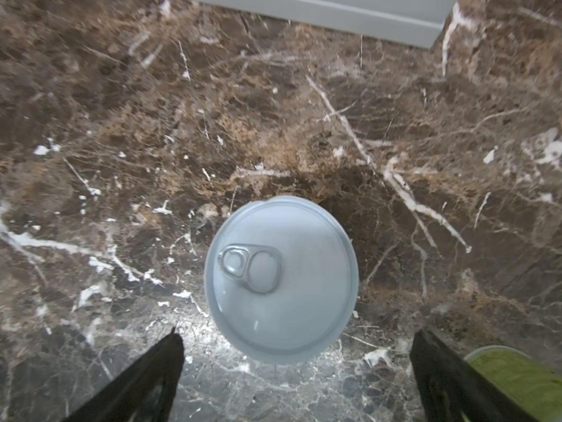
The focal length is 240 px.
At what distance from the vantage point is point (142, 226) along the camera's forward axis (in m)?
0.19

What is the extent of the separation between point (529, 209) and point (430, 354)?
0.16m

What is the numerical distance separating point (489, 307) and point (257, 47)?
254mm

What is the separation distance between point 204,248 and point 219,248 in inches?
2.68

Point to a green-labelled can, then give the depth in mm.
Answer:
[521,378], 126 mm

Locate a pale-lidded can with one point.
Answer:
[281,278]

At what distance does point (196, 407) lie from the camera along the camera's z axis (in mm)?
176

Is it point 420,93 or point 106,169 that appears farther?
point 106,169

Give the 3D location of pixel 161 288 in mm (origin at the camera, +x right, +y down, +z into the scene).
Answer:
(-88, 55, 186)

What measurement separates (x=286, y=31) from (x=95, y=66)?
16.0cm

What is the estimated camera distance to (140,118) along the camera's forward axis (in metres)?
0.20

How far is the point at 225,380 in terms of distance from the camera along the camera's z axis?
0.17 m

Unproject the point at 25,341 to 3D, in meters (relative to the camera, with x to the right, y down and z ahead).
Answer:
(-0.191, 0.092, 0.194)

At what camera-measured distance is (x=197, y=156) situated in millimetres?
191

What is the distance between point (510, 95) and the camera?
0.17 metres

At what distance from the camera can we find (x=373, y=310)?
16.7 centimetres

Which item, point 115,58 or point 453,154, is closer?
point 453,154

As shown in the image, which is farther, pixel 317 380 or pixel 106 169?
pixel 106 169

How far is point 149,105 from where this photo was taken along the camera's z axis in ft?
0.65
